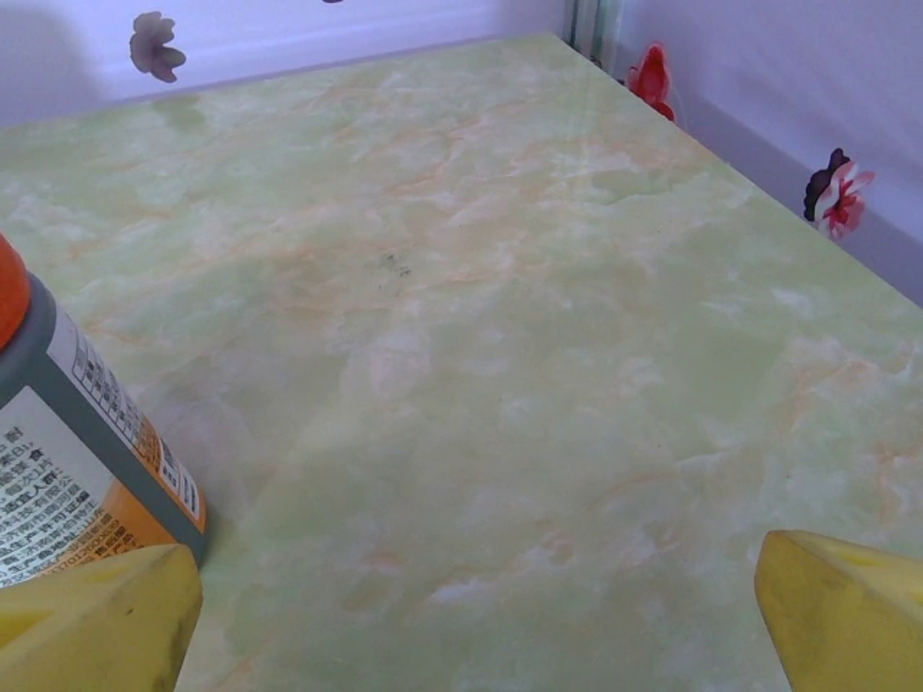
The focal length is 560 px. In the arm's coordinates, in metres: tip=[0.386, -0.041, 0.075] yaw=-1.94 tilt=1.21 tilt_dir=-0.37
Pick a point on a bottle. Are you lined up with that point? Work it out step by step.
Bottle: at (72, 447)
Spot straight below the gripper: (483, 672)
Offset right in the image ≈ -0.078 m
Offset up in the image ≈ 0.024 m
Image right, in the arm's axes = (cos(yaw), sin(yaw)) = (cos(-1.94), sin(-1.94)) = (-0.361, -0.933)
Image up, in the arm's axes = (-sin(yaw), cos(yaw)) = (0.933, -0.361)
Move = offset right × image right + offset up × image up = -0.078 × (-0.361, -0.933) + 0.024 × (0.933, -0.361) = (0.051, 0.064) m
Goal = tip + move = (0.386, -0.041) + (0.051, 0.064) = (0.437, 0.023) m
Distance to move = √(0.051² + 0.064²) = 0.082 m
Lined up (within 0.02 m)? 0.082 ≥ 0.02, so no
